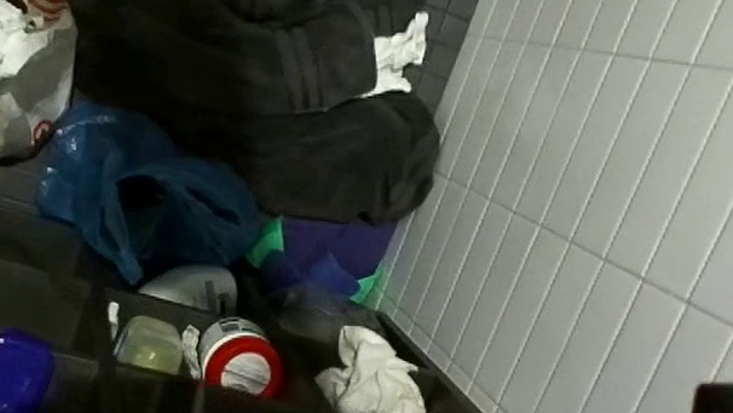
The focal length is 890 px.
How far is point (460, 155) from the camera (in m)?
1.482
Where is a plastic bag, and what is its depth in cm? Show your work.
Location: (160, 208)
Endpoints: (48, 145), (235, 259)
Apparent size = sqrt((235 - 48)**2 + (259 - 145)**2) = 219 px
True size ~ 34.2 cm
Depth = focal length * true size / apparent size = 890 * 34.2 / 219 = 139.0 cm
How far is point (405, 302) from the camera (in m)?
1.538
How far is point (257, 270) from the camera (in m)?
1.588
